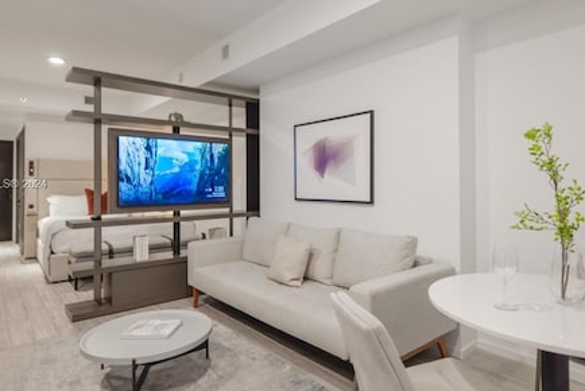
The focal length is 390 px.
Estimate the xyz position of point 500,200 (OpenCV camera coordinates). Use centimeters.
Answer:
(149, 3, 267)

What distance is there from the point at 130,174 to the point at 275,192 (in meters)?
1.51

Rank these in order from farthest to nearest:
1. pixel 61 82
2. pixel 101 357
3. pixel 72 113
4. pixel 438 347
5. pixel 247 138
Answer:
1. pixel 61 82
2. pixel 247 138
3. pixel 72 113
4. pixel 438 347
5. pixel 101 357

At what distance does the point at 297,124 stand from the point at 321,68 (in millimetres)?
620

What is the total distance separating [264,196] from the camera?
4.61m

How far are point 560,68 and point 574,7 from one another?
1.20 feet

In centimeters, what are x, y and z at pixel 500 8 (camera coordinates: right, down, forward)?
(144, -128, 254)

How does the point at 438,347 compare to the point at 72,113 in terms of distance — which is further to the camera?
the point at 72,113

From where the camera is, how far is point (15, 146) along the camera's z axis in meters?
8.42

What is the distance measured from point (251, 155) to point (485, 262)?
2897 millimetres

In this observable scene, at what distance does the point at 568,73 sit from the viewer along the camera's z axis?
2.31 metres

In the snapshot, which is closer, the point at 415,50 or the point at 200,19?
the point at 415,50

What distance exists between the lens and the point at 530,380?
2.33 meters

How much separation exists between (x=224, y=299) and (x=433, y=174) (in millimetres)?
2011

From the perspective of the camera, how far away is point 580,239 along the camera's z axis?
4.89 ft

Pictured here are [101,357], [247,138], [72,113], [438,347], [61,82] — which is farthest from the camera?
[61,82]

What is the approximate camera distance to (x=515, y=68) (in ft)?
8.37

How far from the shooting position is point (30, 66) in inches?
194

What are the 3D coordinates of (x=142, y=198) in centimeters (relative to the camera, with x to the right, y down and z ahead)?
(-147, 3, 389)

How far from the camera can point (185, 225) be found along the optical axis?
535 cm

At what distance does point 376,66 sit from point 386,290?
1.90m

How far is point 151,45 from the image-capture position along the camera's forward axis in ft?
14.0

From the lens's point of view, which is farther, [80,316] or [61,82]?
[61,82]
